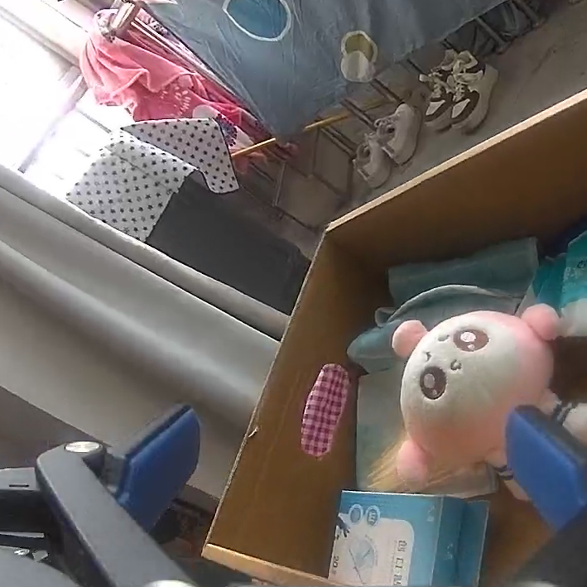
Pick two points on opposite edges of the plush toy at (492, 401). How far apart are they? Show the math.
Real span ≈ 10.2 cm
Opposite edges: (401, 404), (558, 400)
Span in pixels = sqrt((558 - 401)^2 + (404 - 400)^2) = 157 px
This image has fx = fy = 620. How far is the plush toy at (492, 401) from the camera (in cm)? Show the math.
Distance from the camera = focal length * real span / span in pixels = 620 * 10.2 / 157 = 40.3 cm
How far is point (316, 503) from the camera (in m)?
0.471
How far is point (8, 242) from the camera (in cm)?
129.5
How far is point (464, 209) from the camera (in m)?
0.449
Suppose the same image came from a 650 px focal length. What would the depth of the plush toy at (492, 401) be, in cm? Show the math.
Distance from the camera = focal length * real span / span in pixels = 650 * 10.2 / 157 = 42.2 cm
